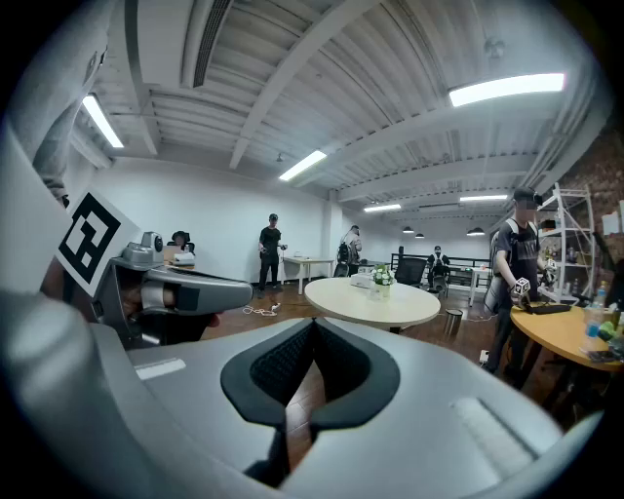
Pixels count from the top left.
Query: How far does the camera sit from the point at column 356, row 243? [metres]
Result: Its depth is about 2.788 m.
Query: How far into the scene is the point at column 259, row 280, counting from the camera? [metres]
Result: Maybe 2.975 m.
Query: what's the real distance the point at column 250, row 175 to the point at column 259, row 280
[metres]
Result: Best guess: 2.447 m.
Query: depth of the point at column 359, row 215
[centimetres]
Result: That's 566.8 cm.
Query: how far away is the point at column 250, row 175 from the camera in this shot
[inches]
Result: The point at column 250, row 175 sits about 124.3 in away.
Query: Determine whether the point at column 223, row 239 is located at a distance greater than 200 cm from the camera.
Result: Yes
